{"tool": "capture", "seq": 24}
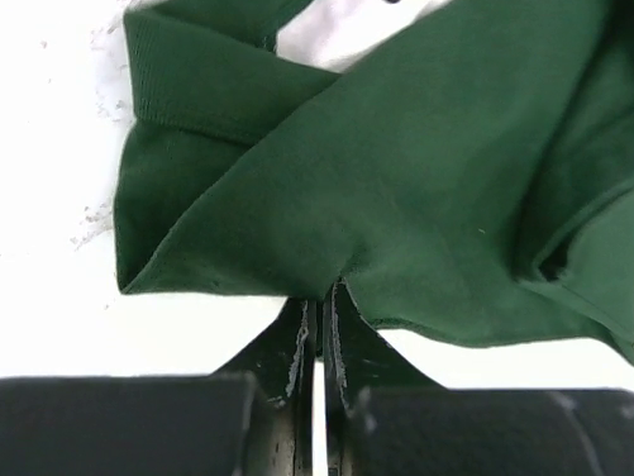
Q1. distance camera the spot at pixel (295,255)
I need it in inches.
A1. 5.8 in.

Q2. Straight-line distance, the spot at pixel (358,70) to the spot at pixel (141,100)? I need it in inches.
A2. 2.6 in.

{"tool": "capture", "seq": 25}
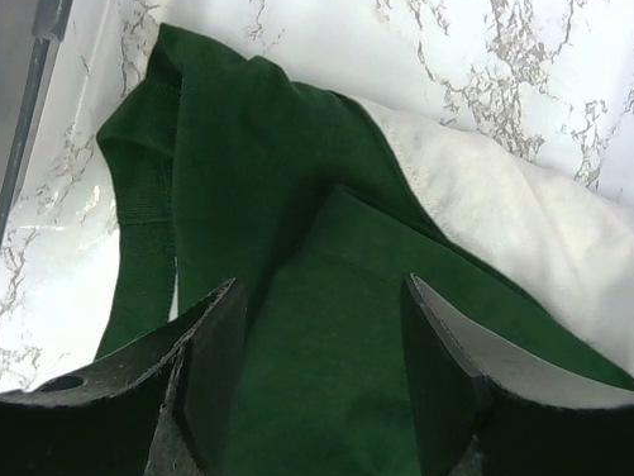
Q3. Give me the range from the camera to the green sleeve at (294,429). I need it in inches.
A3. 8.2 in.

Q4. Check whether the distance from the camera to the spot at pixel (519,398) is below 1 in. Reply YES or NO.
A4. NO.

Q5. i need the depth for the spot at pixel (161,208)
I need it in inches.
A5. 7.6 in.

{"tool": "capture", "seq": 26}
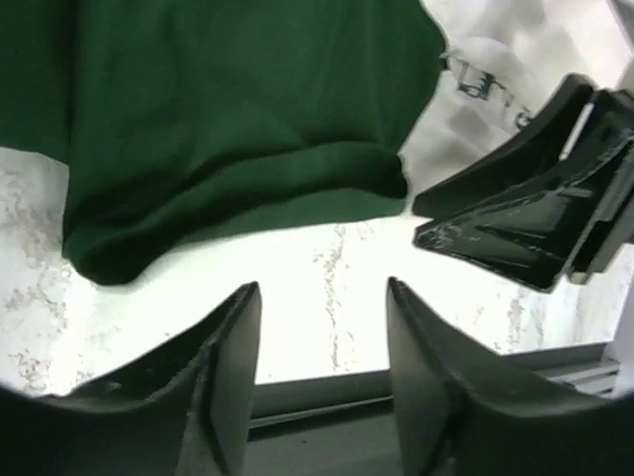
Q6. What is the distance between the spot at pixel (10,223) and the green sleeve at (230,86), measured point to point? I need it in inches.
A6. 4.2 in.

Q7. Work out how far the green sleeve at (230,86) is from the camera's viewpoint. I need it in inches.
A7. 8.8 in.

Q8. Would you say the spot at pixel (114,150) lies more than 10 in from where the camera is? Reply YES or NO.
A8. NO.

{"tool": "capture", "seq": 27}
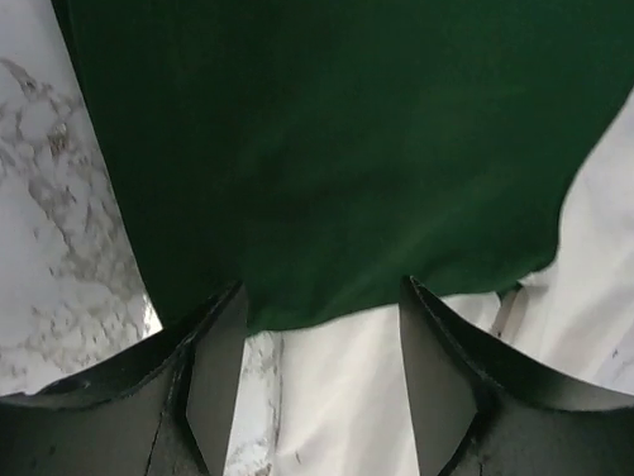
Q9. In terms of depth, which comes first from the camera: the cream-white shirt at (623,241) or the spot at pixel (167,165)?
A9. The spot at pixel (167,165).

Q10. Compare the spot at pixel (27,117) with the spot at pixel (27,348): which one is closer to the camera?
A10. The spot at pixel (27,117).

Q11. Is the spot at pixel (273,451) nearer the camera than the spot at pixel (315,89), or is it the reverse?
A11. The spot at pixel (315,89).

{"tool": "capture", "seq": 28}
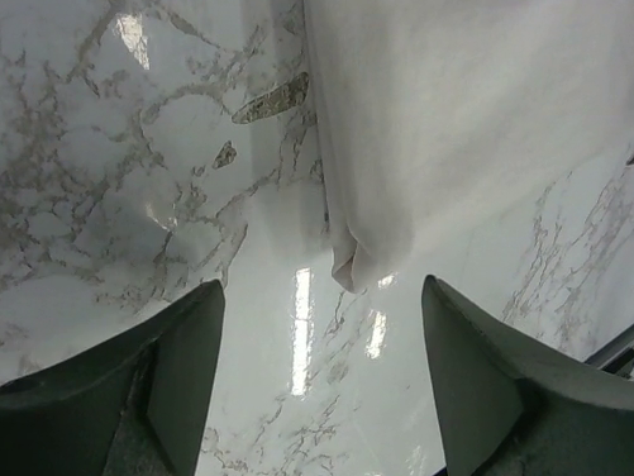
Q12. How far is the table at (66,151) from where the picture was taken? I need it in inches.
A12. 4.6 in.

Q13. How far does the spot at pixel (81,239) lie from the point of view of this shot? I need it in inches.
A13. 5.1 in.

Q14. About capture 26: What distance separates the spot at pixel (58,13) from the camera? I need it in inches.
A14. 6.7 in.

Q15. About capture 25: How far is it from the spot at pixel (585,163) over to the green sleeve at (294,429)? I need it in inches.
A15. 7.2 in.

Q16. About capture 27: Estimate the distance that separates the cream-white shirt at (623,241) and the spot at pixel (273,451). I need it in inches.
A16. 8.3 in.

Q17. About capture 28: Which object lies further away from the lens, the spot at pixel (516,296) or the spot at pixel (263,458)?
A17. The spot at pixel (516,296).

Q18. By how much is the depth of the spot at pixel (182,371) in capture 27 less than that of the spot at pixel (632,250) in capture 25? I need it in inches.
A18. 5.0 in.

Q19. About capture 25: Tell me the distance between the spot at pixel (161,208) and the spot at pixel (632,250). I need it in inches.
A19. 7.8 in.

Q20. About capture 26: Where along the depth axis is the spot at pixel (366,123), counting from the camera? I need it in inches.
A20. 10.8 in.

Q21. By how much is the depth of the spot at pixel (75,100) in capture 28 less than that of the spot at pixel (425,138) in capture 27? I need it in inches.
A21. 2.4 in.

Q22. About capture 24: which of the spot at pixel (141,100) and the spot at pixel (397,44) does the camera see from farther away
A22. The spot at pixel (397,44).

